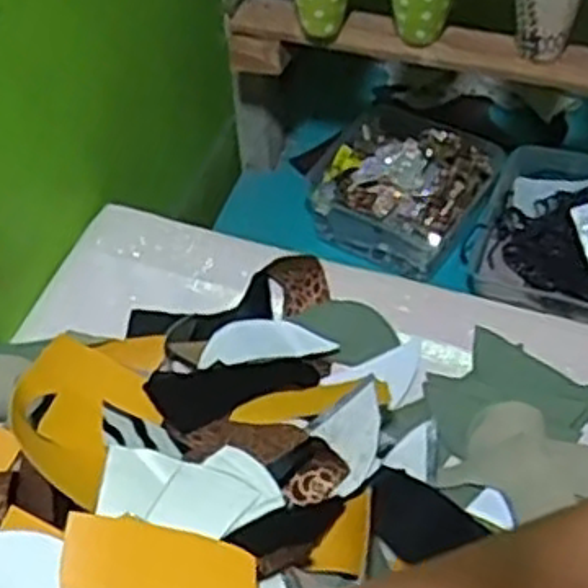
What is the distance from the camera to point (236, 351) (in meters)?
0.697

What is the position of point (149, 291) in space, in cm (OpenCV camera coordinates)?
(-12.2, -0.1, 78.3)

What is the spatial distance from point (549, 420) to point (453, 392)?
72 millimetres

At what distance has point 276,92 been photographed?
1008 mm

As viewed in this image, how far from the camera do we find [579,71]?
2.546 ft

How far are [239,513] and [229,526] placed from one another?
0.010 m

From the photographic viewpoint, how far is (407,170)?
94.8 cm

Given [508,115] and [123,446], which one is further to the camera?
[508,115]

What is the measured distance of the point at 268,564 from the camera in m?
0.536

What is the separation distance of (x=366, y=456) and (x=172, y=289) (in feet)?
0.837

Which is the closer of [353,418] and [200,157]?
[353,418]

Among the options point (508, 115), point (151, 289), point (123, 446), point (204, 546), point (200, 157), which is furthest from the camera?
point (508, 115)

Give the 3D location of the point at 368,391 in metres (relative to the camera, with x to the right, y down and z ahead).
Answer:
(0.049, 0.065, 0.624)

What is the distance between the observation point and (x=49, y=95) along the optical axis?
79.1 cm

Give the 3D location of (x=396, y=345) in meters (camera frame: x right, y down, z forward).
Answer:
(0.080, 0.042, 0.752)

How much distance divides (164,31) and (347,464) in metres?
0.514

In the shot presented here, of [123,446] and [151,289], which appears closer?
[123,446]

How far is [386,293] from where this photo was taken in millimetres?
760

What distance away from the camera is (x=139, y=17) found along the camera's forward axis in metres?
0.894

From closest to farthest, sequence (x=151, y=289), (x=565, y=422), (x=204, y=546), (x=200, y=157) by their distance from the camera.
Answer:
(x=204, y=546)
(x=565, y=422)
(x=151, y=289)
(x=200, y=157)

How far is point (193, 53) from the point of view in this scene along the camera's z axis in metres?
0.971

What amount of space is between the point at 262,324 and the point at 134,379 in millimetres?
136

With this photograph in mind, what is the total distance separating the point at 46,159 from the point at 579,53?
0.439 metres
